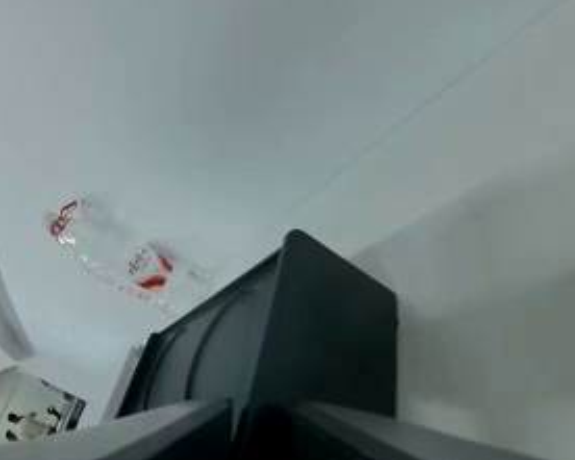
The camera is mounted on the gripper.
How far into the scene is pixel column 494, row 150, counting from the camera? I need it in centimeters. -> ~17.4 cm.
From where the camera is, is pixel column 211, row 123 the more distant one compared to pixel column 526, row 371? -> Yes.
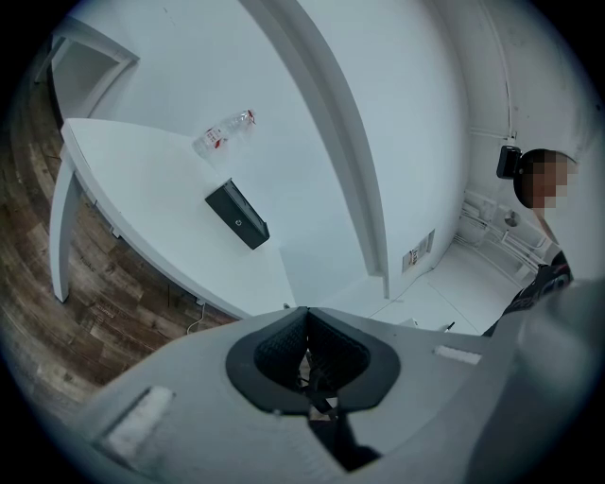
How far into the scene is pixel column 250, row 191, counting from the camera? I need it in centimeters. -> ~68.3 cm.
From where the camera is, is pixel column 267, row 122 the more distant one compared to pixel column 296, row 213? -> No.
